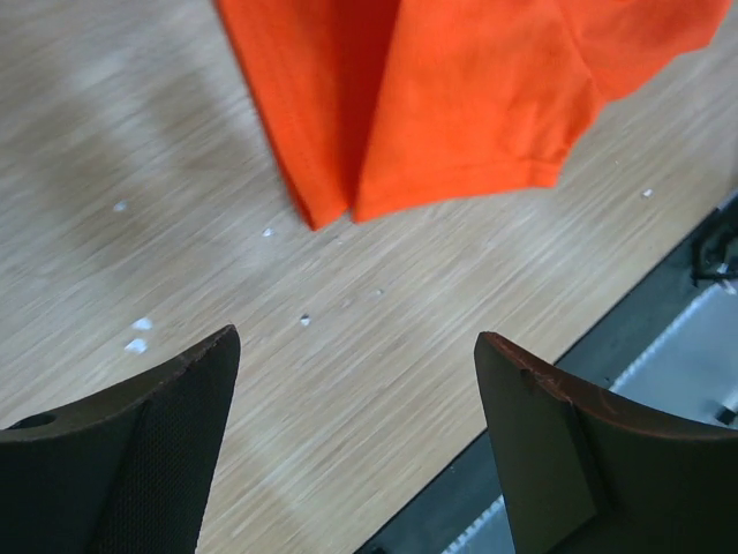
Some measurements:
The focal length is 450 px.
what is distance of the surface at x=471, y=476 to the camera
Use inches. Answer: 15.6 inches.
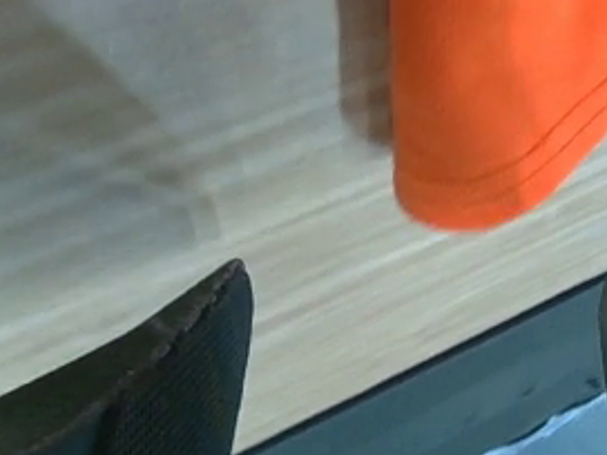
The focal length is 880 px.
what is distance of the surface at x=436, y=433 to the camera
Use inches. Answer: 12.0 inches.
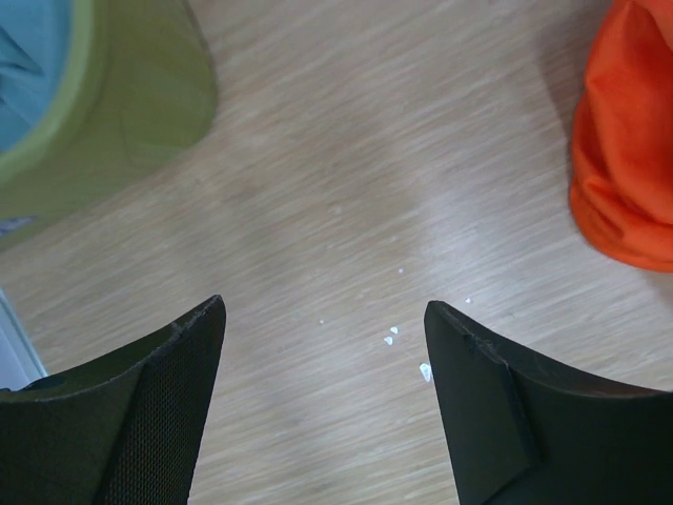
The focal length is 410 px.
what is distance of the surface at x=459, y=114 to the camera
Use inches. Answer: 12.5 inches.
